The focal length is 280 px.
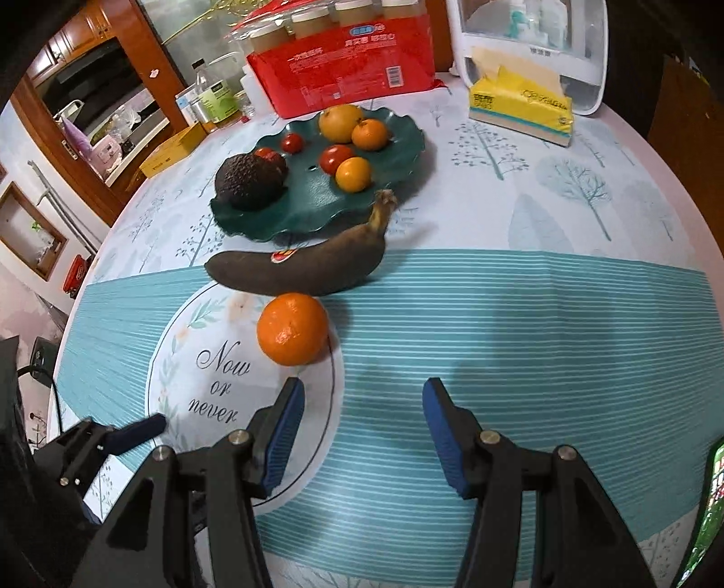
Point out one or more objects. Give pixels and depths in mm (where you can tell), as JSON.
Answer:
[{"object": "white appliance", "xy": [584, 54]}, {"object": "orange", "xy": [293, 329], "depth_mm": 152}, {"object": "dark avocado", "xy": [249, 181], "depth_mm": 226}, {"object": "blackened banana", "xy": [308, 267], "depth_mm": 175}, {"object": "red package", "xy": [344, 68]}, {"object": "yellow tissue box", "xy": [521, 109], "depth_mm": 220}]

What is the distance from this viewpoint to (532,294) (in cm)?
16.3

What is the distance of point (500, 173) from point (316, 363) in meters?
0.24

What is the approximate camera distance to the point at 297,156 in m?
0.29

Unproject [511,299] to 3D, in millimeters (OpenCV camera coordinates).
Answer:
(98, -8, 165)

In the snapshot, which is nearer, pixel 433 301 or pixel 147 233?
pixel 433 301

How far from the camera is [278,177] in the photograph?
0.802 ft

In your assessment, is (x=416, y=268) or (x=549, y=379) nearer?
(x=549, y=379)

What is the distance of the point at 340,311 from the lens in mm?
189

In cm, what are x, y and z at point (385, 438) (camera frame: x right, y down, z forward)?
(1.3, 7.3, 14.6)

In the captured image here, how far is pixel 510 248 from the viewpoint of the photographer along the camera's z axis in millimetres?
182

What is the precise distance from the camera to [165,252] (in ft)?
0.94

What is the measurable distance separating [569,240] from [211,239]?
1.150 ft

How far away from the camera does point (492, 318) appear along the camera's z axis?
16.3 cm

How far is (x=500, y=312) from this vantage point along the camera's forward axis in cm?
16.3

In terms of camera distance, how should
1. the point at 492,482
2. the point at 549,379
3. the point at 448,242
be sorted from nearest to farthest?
the point at 492,482, the point at 549,379, the point at 448,242

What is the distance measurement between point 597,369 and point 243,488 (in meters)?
0.20
